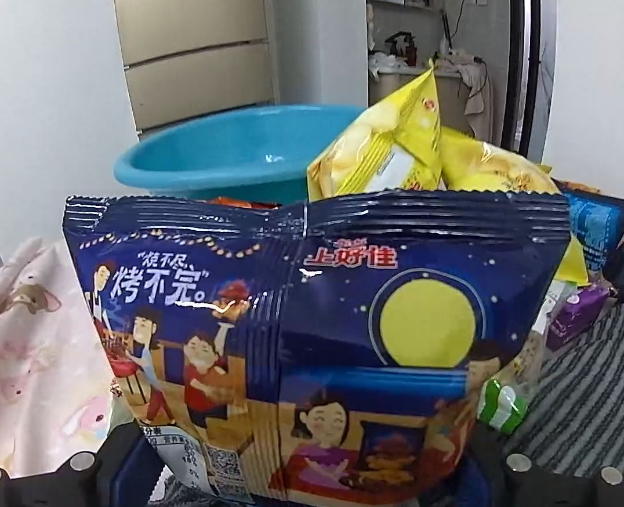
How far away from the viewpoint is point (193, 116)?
1154mm

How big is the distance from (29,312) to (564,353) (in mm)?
443

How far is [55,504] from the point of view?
1.85 inches

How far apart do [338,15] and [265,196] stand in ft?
4.623

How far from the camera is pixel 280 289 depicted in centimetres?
7.5

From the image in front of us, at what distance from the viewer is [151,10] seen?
0.893m

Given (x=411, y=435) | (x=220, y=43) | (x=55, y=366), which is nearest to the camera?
(x=411, y=435)

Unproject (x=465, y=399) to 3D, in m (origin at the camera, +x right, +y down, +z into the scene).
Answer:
(0.032, 0.030, 0.065)

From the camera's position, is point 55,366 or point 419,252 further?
point 55,366

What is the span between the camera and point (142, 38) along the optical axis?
93.1cm

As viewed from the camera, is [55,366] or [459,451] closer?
[459,451]

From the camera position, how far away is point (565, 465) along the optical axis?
0.109m

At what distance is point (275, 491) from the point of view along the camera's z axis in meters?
0.079

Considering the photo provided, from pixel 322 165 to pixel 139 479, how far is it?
0.649 ft

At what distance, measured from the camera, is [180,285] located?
78 mm

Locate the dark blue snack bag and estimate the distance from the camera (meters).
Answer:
(311, 341), 0.068 meters

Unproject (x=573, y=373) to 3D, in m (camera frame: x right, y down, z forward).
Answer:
(0.146, 0.061, 0.151)
